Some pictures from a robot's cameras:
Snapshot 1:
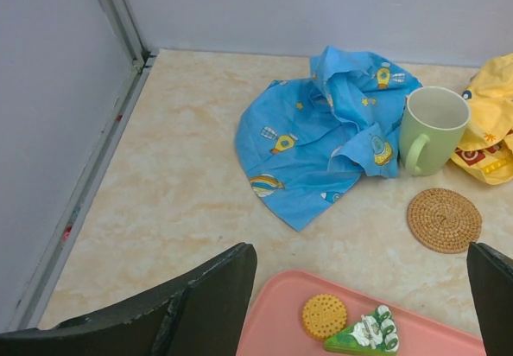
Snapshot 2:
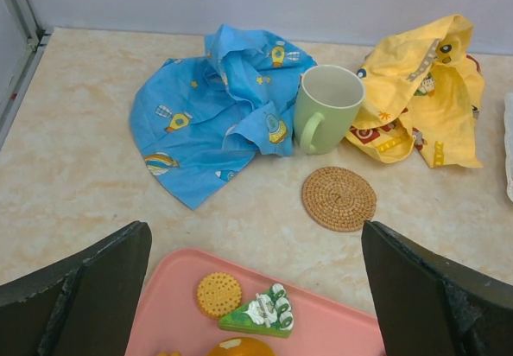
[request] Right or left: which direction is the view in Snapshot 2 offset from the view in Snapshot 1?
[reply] right
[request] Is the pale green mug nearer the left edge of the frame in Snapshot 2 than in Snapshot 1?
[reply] yes
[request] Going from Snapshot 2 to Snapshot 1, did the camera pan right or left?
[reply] left
